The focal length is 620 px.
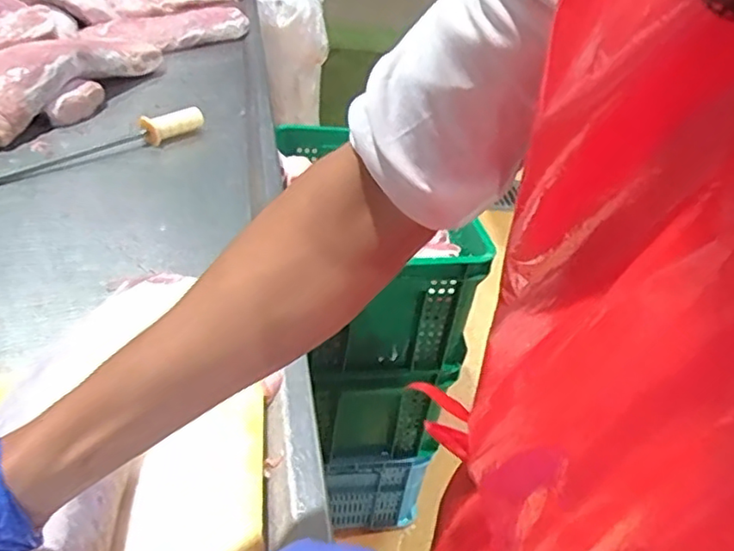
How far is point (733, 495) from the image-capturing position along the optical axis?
12.8 cm

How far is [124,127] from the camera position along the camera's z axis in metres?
1.095

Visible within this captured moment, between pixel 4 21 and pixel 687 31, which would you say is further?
pixel 4 21

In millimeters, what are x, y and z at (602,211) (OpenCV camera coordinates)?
(92, -25, 241)

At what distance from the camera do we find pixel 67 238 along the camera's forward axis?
0.805 meters

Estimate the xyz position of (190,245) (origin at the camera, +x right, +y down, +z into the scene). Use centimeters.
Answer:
(-23.5, -4.0, 82.2)

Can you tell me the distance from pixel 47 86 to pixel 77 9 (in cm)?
46.6

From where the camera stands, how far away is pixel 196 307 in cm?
34.5

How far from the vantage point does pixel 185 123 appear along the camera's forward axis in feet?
3.569

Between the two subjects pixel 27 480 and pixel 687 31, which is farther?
pixel 27 480

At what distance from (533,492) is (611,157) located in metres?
0.123

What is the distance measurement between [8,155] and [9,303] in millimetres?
404

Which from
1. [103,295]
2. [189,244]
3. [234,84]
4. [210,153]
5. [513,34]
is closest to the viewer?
[513,34]

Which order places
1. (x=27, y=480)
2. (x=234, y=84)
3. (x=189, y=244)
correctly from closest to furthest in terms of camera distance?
(x=27, y=480) → (x=189, y=244) → (x=234, y=84)

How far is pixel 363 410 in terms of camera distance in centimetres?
128.2

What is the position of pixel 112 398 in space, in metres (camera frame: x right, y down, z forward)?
(-0.135, 0.065, 0.328)

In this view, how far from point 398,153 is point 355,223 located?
5.0 cm

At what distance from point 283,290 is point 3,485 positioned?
168 millimetres

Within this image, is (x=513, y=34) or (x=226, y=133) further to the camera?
(x=226, y=133)

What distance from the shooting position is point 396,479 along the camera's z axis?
52.82 inches

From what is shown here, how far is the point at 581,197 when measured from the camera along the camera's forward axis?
0.247 meters

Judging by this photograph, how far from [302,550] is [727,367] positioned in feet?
0.772

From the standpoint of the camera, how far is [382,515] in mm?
1417
